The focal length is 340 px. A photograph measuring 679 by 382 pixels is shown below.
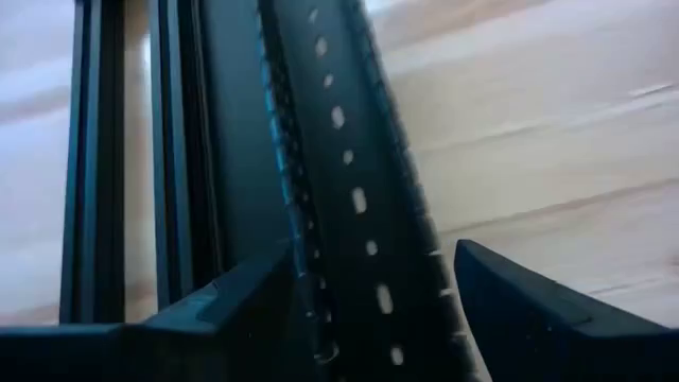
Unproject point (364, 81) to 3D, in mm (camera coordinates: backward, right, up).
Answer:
(-180, 12, 59)

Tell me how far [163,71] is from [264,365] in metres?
0.226

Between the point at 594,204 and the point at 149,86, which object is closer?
the point at 594,204

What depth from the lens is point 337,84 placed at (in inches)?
7.31

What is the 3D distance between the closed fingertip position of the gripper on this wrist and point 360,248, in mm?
48

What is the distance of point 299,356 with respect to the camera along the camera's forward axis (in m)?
0.158

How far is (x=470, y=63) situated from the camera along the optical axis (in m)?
0.215

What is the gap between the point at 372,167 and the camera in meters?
0.166

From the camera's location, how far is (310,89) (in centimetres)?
19.1

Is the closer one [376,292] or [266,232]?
[376,292]

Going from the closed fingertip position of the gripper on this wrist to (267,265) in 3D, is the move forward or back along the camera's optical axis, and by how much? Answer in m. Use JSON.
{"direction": "back", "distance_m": 0.026}

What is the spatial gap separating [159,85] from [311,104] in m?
0.118

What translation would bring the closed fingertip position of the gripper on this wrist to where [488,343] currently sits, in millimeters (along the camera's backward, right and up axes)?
(25, 26, -18)

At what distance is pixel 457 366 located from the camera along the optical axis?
133 mm

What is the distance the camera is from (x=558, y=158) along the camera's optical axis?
0.188 m

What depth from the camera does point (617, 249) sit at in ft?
0.558

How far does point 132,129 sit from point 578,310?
27.3 cm

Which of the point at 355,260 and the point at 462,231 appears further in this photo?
the point at 462,231

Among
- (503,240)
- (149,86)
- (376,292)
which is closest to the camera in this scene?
(376,292)

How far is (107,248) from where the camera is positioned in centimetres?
21.3

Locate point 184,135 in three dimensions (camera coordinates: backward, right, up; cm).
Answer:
(-21.4, -9.9, 3.7)

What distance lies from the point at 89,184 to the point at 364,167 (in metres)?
0.185

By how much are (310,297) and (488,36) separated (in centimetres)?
19.3

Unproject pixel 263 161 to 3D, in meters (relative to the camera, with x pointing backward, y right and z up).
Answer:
(-0.199, -0.046, 0.019)

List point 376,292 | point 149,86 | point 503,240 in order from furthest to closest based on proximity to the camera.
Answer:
point 149,86 > point 503,240 > point 376,292

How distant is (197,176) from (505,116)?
187 millimetres

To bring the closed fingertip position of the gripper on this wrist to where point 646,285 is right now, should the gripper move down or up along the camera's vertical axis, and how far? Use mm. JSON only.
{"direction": "down", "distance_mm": 25}
